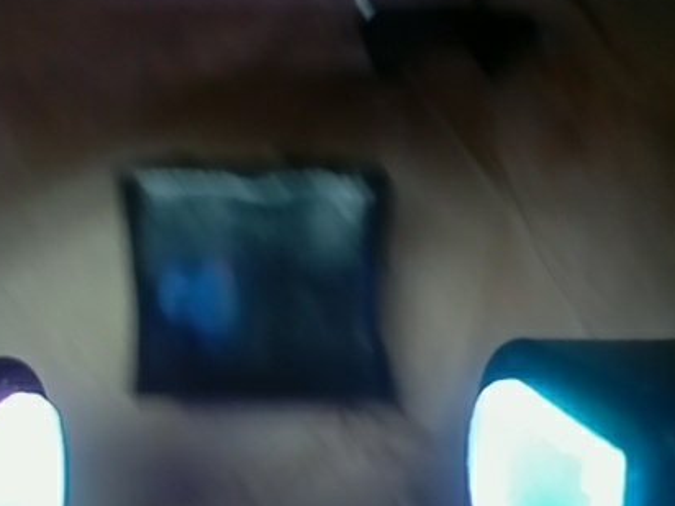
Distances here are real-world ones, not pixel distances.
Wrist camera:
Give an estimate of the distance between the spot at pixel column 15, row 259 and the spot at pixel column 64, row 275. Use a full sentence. The Euclidean distance from the spot at pixel column 15, row 259 to the spot at pixel column 64, row 275 measures 1.2cm.
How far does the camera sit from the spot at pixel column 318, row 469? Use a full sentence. From the viewpoint of this photo, the spot at pixel column 318, row 469 is 10.9cm away.
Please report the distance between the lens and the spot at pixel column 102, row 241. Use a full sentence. The camera is separated from the spot at pixel column 102, row 241 by 11.5cm.
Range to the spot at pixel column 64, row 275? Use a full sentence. In this image, the depth of the spot at pixel column 64, row 275 is roughly 11.2cm.
